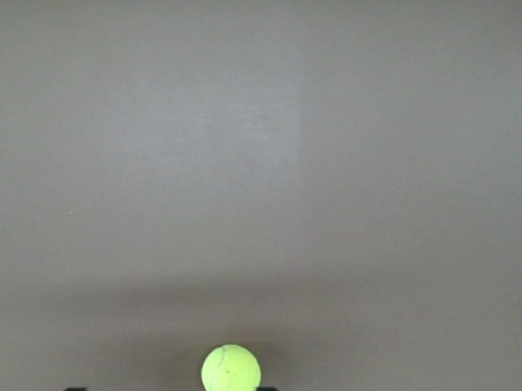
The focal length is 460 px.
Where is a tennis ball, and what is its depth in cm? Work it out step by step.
Position in the image: (231, 372)
Opposite edges: (202, 375), (260, 375)
Size in pixels = 260 - 202 = 58 px
Real size ≈ 6.3 cm
Depth = focal length × real size / size in pixels = 460 × 6.3 / 58 = 50.0 cm
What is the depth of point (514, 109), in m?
0.512
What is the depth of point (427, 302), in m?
0.533
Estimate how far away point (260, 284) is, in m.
0.536
